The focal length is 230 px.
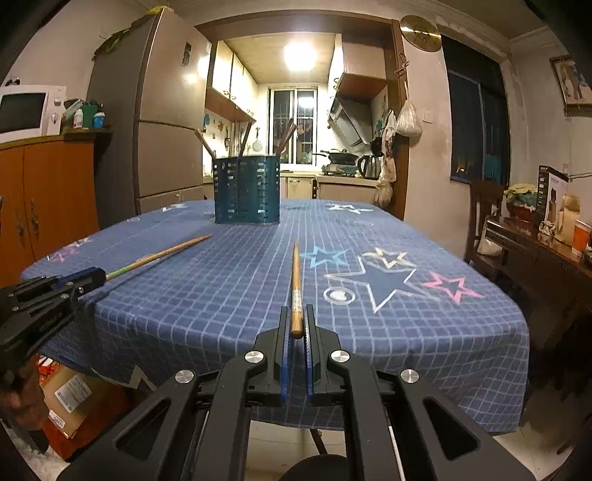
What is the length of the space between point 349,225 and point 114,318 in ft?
1.41

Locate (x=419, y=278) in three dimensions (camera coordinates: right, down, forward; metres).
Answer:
(0.140, 0.030, 0.229)

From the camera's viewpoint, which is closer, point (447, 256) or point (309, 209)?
point (447, 256)

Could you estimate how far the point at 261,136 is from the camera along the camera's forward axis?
3252 millimetres

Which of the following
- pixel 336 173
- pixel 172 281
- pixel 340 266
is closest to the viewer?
pixel 172 281

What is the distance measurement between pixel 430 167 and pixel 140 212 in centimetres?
169.7

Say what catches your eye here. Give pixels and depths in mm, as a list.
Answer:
- fridge (163, 111): 807 mm

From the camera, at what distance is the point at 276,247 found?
32.2 centimetres

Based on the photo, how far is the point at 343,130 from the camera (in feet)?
8.17

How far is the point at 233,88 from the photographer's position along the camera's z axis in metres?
2.01

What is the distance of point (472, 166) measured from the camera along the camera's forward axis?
127.4 cm

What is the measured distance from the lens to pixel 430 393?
49mm

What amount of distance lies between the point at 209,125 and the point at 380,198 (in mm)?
2272

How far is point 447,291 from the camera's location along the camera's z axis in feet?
0.65

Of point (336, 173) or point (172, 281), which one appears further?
point (336, 173)

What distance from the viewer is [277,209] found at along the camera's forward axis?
459 millimetres

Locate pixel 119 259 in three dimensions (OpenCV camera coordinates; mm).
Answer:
(-260, 12, 265)

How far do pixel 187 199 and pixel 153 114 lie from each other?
1.730 feet
